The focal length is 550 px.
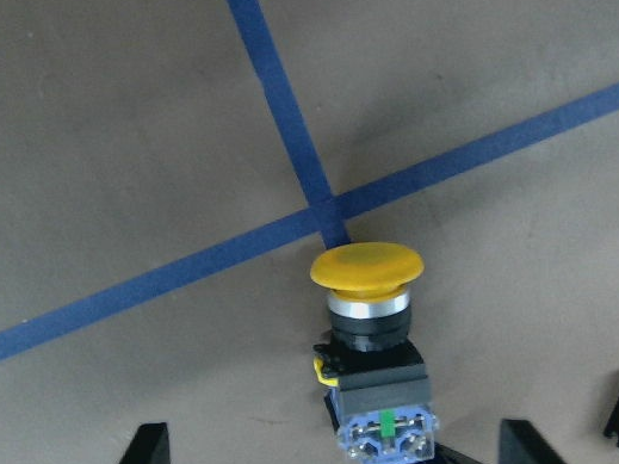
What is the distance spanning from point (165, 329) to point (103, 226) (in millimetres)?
46

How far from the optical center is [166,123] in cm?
19.7

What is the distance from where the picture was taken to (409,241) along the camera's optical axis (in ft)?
0.71

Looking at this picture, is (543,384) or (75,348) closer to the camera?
(75,348)

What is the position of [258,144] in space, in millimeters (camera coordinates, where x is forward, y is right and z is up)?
(203, -19, 32)

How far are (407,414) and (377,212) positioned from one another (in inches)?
2.93

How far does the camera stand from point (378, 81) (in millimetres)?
205

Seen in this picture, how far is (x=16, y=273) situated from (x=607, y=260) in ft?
0.76

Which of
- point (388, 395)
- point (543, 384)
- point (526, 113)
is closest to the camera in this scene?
point (388, 395)

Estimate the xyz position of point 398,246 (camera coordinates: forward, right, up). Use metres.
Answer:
(0.195, 0.031, -0.005)

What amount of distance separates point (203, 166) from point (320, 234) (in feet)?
0.17

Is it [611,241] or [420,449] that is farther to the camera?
[611,241]

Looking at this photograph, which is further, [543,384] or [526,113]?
[543,384]

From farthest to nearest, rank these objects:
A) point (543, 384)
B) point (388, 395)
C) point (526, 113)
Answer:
point (543, 384)
point (526, 113)
point (388, 395)

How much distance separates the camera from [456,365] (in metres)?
0.23

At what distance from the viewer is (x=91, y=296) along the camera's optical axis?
0.20m

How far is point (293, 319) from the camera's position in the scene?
0.712 ft

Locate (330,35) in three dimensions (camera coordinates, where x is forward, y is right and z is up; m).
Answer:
(0.200, 0.008, 0.071)

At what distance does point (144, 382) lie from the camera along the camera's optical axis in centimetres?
21.3

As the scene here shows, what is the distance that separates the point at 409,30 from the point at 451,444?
0.553 feet

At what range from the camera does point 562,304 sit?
0.758 feet

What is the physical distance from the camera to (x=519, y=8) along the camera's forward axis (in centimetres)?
20.8

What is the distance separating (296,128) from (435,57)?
0.06 metres
